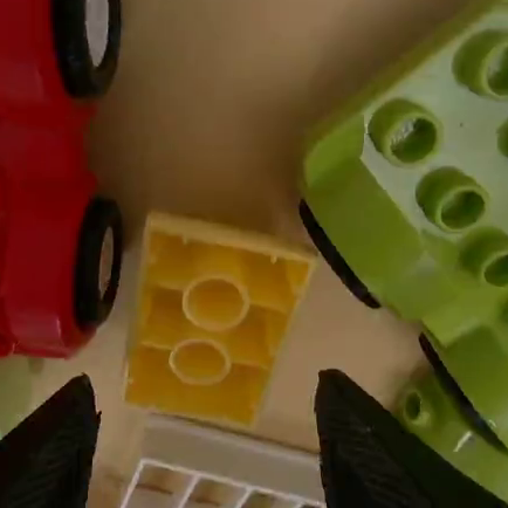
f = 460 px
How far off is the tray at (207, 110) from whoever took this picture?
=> The camera sees the tray at (207, 110) at a depth of 9.6 cm.
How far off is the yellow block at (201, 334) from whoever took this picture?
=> The camera sees the yellow block at (201, 334) at a depth of 9.5 cm.
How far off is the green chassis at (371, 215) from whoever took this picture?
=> The camera sees the green chassis at (371, 215) at a depth of 7.6 cm.
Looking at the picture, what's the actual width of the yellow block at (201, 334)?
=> The yellow block at (201, 334) is roughly 3.0 cm across.
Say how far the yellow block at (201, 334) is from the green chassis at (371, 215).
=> The segment joining the yellow block at (201, 334) and the green chassis at (371, 215) has a length of 4.1 cm.
